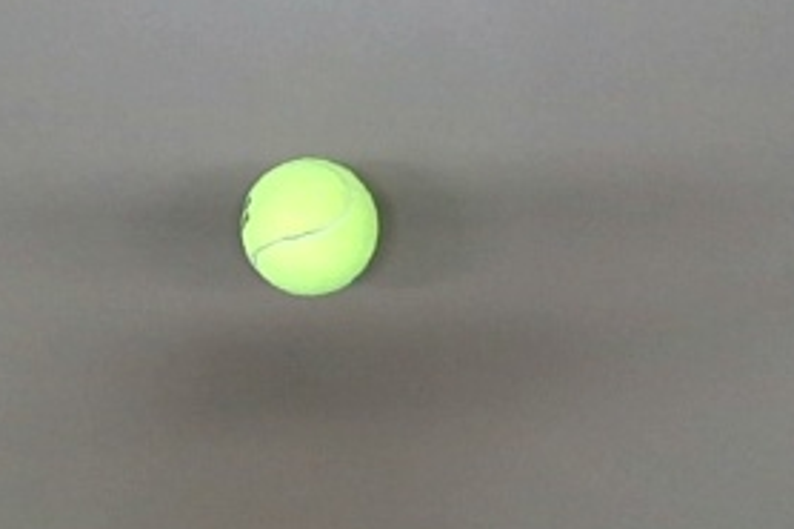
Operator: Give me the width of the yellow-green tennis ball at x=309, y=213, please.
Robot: 62 mm
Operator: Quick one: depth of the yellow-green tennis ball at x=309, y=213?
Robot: 500 mm
